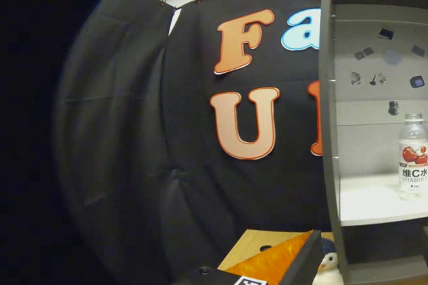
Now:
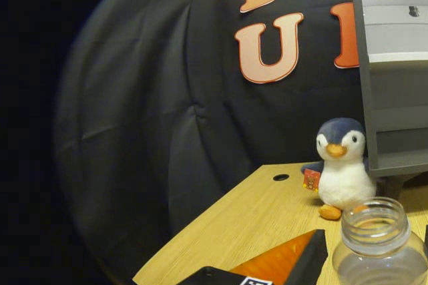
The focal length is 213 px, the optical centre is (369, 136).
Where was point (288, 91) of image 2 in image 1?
[266, 169]
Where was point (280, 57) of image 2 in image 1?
[257, 136]
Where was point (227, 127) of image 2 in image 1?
[210, 191]
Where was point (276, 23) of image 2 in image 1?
[252, 96]
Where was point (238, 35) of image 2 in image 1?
[213, 101]
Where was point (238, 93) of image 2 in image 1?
[218, 159]
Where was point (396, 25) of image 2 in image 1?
[372, 126]
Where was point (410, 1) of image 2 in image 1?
[392, 94]
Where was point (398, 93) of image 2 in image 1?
hidden
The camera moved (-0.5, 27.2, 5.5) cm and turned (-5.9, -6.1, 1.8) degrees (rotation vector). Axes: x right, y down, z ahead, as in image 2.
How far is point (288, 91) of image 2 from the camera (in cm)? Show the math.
In image 1: (266, 169)
Lens distortion: too large to triangulate
Depth ≈ 75.3 cm
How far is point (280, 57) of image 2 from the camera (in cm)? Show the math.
In image 1: (257, 136)
Lens distortion: too large to triangulate
Depth ≈ 72.5 cm
